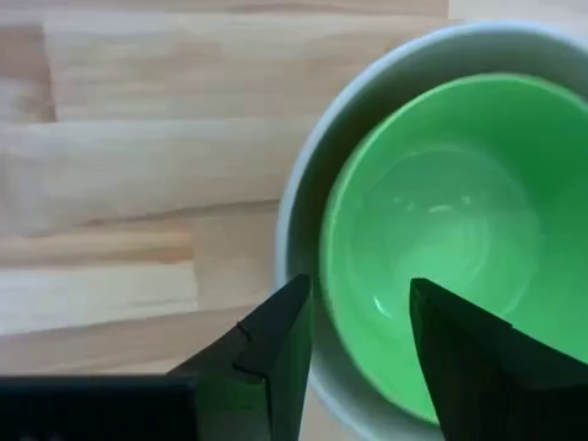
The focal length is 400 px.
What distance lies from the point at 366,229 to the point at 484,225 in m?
0.056

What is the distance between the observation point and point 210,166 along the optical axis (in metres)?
0.186

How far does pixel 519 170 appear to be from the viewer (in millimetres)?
166

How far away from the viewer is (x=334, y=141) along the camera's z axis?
0.123 metres

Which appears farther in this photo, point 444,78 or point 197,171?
point 197,171

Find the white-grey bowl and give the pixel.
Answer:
[297,209]

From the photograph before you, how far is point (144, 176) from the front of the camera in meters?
0.184

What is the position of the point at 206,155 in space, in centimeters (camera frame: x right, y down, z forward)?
(-3.9, -3.0, 18.6)

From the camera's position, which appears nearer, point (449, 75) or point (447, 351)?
point (447, 351)

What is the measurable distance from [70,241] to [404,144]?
0.493 feet

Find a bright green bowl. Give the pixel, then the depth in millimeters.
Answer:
(484, 232), 176 millimeters

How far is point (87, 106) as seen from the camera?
0.178m

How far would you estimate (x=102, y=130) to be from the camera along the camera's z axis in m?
0.180

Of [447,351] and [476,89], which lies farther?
[476,89]

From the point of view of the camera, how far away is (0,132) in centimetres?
17.5

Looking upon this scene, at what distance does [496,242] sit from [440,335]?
4.44 inches

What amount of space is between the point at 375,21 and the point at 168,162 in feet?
0.386

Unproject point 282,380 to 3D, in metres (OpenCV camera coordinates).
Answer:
(-0.002, 0.028, 0.069)

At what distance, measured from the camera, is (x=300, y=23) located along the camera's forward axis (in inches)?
7.26
